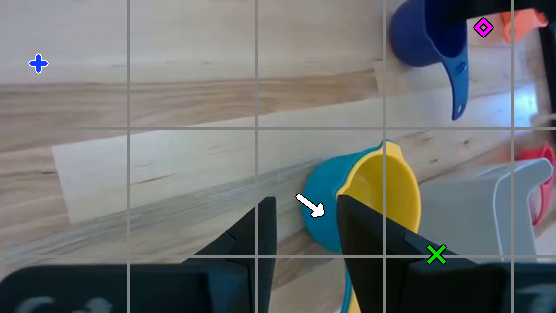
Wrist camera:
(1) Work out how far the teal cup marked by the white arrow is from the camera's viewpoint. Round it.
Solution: It's roughly 20 cm from the lens.
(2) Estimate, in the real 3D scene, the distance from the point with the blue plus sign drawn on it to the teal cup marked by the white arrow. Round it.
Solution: Roughly 19 cm.
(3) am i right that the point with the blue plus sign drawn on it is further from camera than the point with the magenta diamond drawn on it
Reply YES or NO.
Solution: NO
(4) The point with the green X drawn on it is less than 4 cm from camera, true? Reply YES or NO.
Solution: NO
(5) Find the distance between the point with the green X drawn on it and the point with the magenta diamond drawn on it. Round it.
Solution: The distance is about 49 cm.
